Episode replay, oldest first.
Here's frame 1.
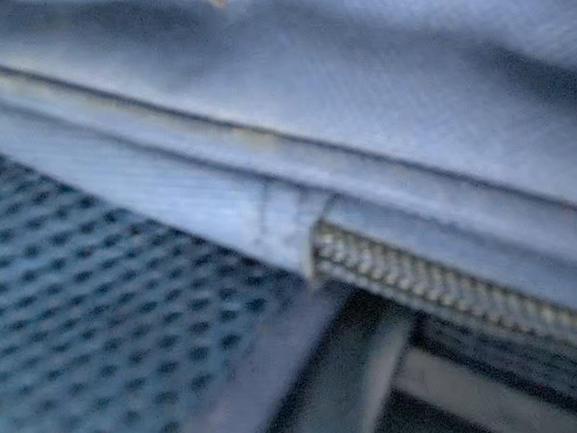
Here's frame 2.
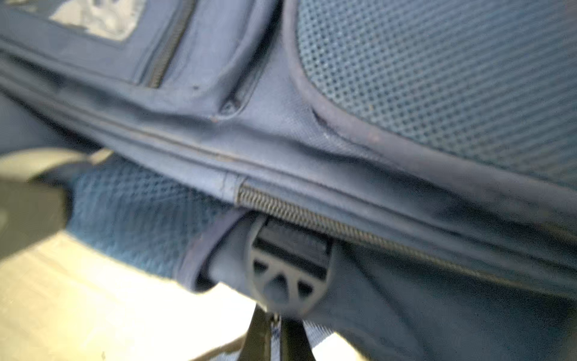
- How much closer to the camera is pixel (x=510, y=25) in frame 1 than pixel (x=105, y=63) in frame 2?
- 2.4 centimetres
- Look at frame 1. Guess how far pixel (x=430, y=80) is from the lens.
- about 5.0 centimetres
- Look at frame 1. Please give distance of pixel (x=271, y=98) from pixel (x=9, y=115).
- about 4.1 centimetres
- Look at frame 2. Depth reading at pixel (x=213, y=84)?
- about 6.0 centimetres
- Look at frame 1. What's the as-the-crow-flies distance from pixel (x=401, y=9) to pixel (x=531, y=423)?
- about 5.0 centimetres
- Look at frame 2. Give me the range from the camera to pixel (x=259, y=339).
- about 6.5 centimetres
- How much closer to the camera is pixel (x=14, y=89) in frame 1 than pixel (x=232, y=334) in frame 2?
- 5.8 centimetres
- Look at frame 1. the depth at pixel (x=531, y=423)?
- about 5.8 centimetres
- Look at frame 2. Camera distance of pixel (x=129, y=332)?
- about 15.2 centimetres
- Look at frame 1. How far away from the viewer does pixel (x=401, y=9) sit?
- about 5.0 centimetres
